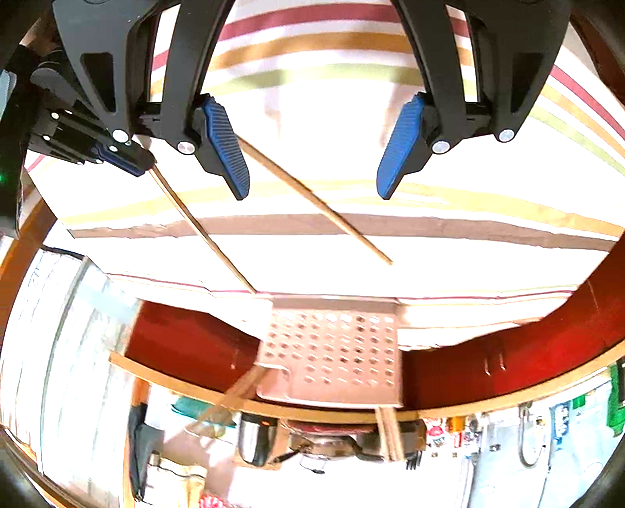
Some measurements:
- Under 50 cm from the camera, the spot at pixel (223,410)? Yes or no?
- yes
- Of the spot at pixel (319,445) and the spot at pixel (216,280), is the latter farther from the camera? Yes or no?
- no
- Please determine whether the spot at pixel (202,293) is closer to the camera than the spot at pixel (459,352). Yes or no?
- yes
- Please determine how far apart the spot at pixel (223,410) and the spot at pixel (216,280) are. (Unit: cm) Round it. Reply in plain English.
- roughly 18 cm
